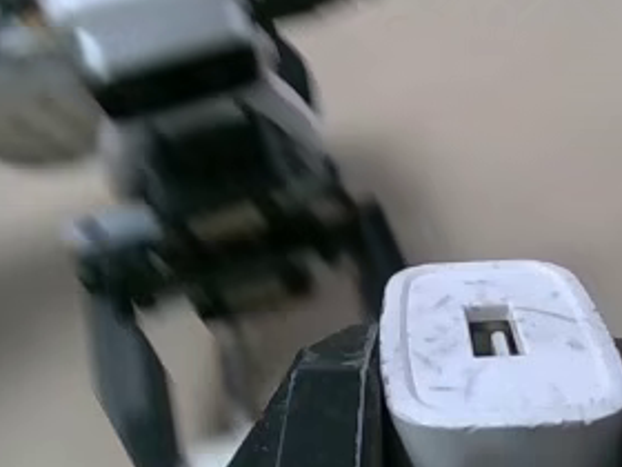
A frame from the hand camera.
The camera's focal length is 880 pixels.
What's the depth to the spot at pixel (298,463)? A rough figure will do.
Answer: 3 in.
Find the distance between the spot at pixel (398,441) and the camera. A rough figure will do.
Answer: 3 in.
I want to know how far the spot at pixel (223,341) is from the spot at pixel (41,152). A rough figure will do.
Answer: 4 in.
depth of the spot at pixel (223,341)
A rough figure will do.
Answer: 12 in.
Distance of the spot at pixel (41,152) from the lens? A rough figure will do.
Answer: 13 in.
The spot at pixel (498,363) and the spot at pixel (243,145): which one is nearer to the camera?
Answer: The spot at pixel (498,363).
